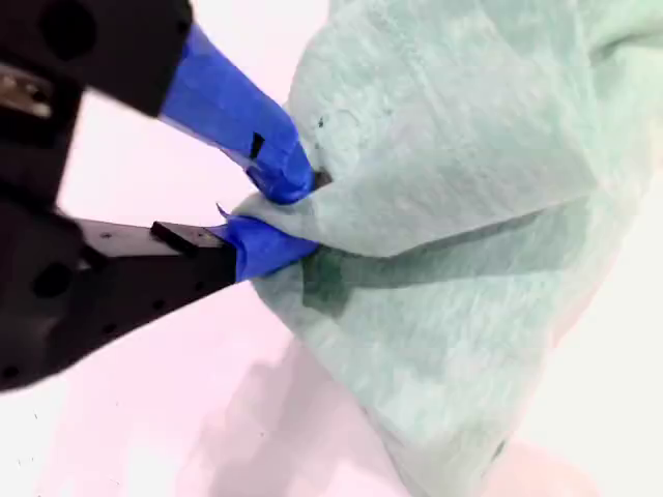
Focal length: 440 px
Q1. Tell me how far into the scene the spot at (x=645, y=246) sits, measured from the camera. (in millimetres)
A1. Maybe 137 mm.

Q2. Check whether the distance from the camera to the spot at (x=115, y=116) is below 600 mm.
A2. yes

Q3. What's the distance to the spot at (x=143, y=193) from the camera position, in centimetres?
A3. Its depth is about 28.5 cm.

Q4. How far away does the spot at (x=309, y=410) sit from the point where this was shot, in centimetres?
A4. 18.3 cm or so.

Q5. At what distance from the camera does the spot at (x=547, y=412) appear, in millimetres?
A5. Roughly 139 mm.

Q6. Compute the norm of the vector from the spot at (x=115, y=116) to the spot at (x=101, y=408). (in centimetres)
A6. The distance is about 22.2 cm.

